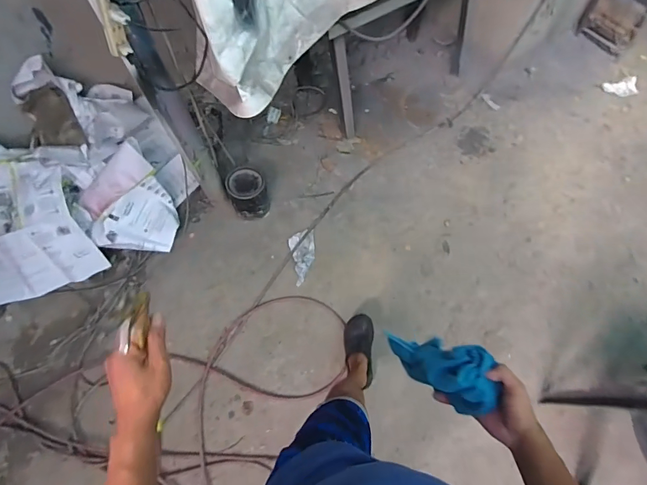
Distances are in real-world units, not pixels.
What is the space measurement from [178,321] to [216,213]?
48.9 centimetres

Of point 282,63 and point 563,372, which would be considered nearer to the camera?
point 282,63

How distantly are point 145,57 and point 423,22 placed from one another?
63.35 inches

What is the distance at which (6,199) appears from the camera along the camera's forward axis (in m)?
1.56

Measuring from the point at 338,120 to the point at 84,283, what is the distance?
4.578ft

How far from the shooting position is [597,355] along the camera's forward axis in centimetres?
136.0

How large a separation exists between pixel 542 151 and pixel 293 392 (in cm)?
164.0

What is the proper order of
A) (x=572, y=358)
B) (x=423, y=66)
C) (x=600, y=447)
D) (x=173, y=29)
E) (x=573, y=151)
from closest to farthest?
(x=173, y=29), (x=600, y=447), (x=572, y=358), (x=573, y=151), (x=423, y=66)

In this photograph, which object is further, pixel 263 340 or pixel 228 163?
pixel 228 163

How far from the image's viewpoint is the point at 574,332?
4.619 ft

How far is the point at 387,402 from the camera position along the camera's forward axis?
4.531ft

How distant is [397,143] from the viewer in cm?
194.5

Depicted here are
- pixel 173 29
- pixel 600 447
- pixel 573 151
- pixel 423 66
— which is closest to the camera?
pixel 173 29

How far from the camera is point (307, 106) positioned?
6.659ft

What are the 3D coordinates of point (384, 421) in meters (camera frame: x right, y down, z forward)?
(0.226, 0.650, 1.357)

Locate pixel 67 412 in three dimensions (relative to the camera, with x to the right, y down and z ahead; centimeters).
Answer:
(-97.3, 65.0, 149.3)

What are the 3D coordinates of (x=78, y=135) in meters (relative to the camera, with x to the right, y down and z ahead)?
(-1.025, -0.450, 1.645)

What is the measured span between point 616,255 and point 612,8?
129.3cm

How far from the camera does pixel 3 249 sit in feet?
5.28

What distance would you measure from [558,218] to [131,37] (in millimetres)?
1677

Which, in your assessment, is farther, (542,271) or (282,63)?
(542,271)

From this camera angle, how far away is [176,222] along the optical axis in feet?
5.63

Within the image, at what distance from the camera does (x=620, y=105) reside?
1.86m
